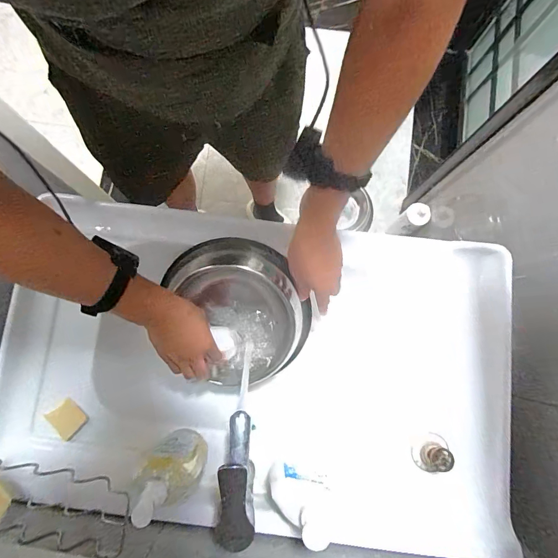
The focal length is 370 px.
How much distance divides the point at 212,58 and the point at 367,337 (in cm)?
52.1

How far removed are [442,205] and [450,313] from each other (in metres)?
0.592

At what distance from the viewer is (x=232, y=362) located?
2.094 ft

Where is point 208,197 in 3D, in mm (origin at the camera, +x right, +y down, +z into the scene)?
(-272, -311, 1390)

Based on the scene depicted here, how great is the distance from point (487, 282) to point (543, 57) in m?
0.807

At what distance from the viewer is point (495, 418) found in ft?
1.953

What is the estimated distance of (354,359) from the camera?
69.0cm

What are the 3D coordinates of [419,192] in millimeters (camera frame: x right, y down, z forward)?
(463, -286, 1248)

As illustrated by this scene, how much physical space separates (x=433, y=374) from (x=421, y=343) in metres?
0.055

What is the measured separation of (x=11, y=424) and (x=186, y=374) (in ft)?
0.928

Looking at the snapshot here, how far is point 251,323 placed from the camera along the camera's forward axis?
64.5 cm

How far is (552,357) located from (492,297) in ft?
0.524

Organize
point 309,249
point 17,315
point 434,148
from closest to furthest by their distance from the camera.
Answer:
point 309,249 < point 17,315 < point 434,148

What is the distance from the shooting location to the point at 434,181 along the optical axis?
1.154 m

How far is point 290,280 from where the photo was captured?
0.620 m

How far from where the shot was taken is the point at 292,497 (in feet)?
1.590

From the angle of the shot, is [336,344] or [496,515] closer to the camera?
[496,515]

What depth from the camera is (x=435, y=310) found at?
2.195 feet

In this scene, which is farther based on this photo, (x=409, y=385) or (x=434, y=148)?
(x=434, y=148)

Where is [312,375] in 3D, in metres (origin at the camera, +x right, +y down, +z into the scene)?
(0.060, 0.177, 0.680)

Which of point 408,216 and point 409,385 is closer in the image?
point 409,385

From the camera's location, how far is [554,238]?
0.669 metres

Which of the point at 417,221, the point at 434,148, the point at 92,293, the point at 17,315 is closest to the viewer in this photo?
the point at 92,293
